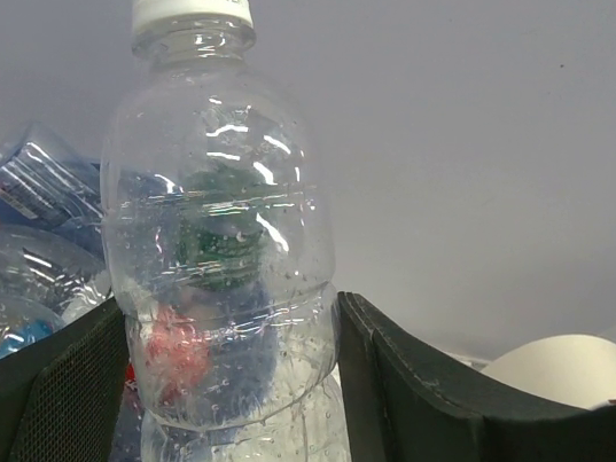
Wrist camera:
Quick one: depth of the spot at (539, 212)?
A: 40 cm
B: 70 cm
-> B
Looking at this photo, would you say the spot at (48, 157) is nearer to the camera than the spot at (238, 430)?
A: Yes
B: No
-> B
The spot at (225, 249) closer than 5 cm to the lens?
A: Yes
B: No
-> B
Which has the larger distance to the camera, the spot at (470, 154) or the spot at (236, 283)?
A: the spot at (470, 154)
B: the spot at (236, 283)
-> A
I want to know how far the spot at (593, 9) is from the camera.
A: 161 cm
B: 88 cm
C: 48 cm
-> C
What is the true 3D distance from the spot at (48, 157) to the spot at (470, 154)?
A: 46 cm
B: 66 cm
-> A
